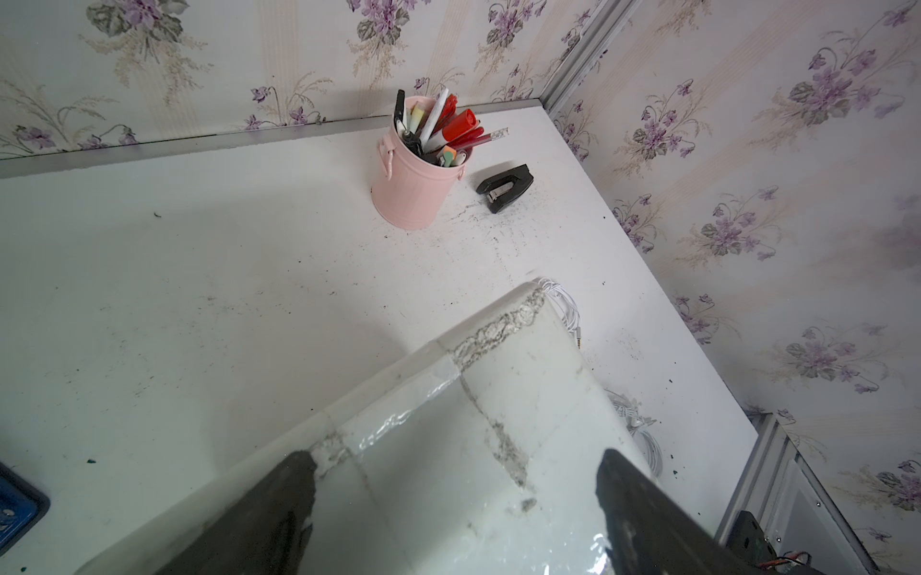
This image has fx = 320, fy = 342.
* **move to the pink cup located at <410, 188> in tool frame (m; positive means right and up and forward):** [-0.049, +0.014, +0.305]
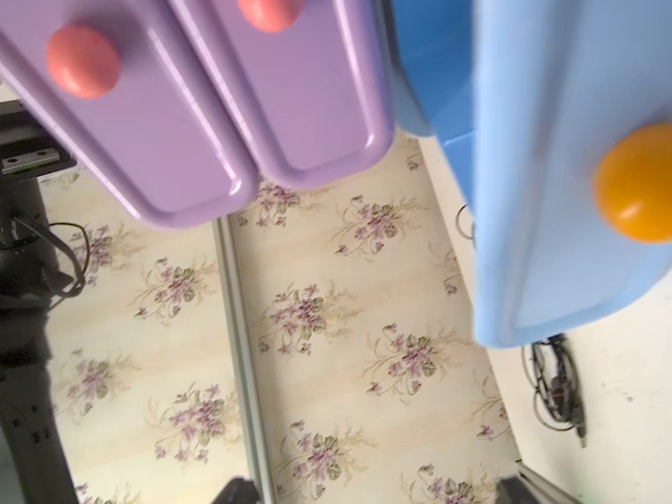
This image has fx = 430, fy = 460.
* **move to the yellow knob located at <659, 177> in tool frame (m; use signs: + is right and up and forward):** [+0.058, +0.063, +0.022]
